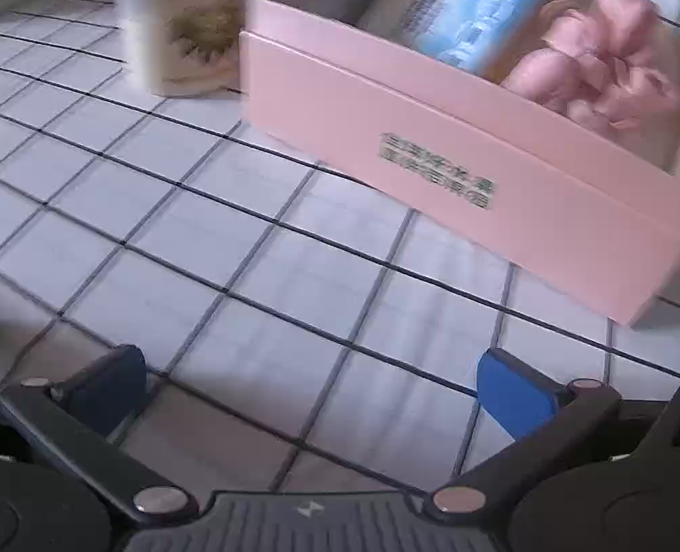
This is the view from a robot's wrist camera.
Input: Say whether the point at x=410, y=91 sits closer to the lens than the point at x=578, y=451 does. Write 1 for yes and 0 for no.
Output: 0
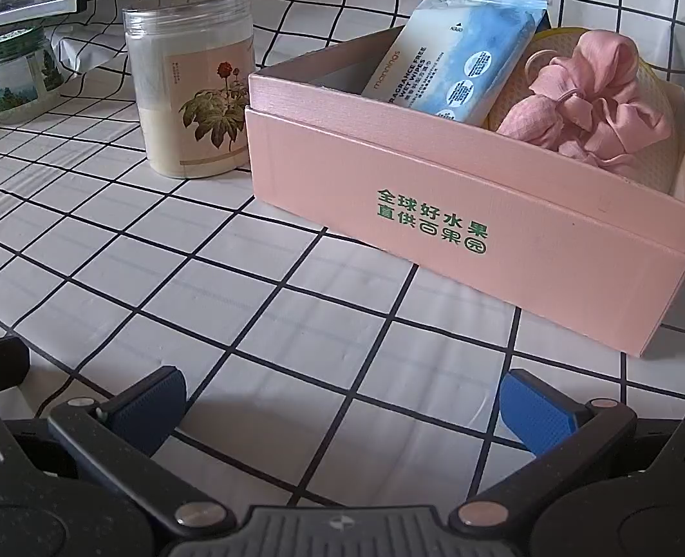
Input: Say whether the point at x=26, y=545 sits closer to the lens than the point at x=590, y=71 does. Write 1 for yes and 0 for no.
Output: 1
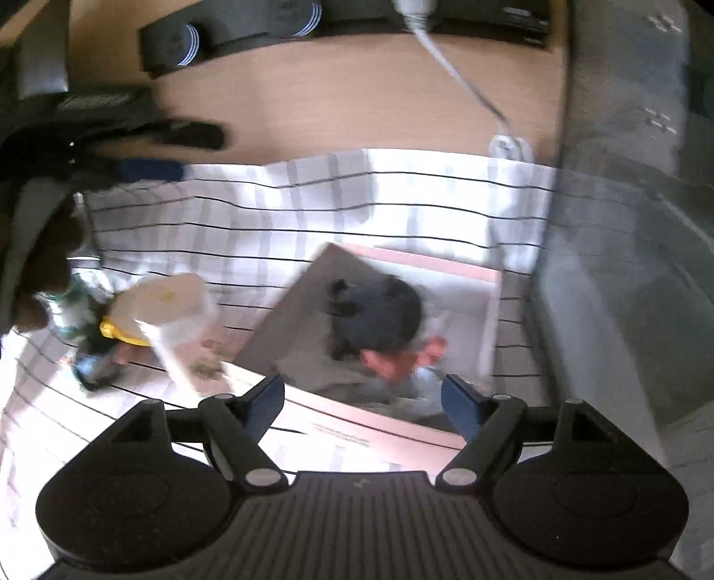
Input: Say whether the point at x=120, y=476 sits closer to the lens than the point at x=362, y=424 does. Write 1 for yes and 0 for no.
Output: 1
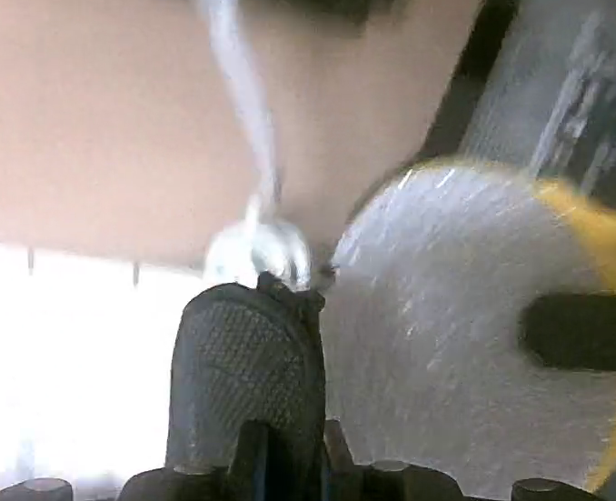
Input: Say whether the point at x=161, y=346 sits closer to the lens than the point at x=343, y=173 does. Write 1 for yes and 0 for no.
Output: 1
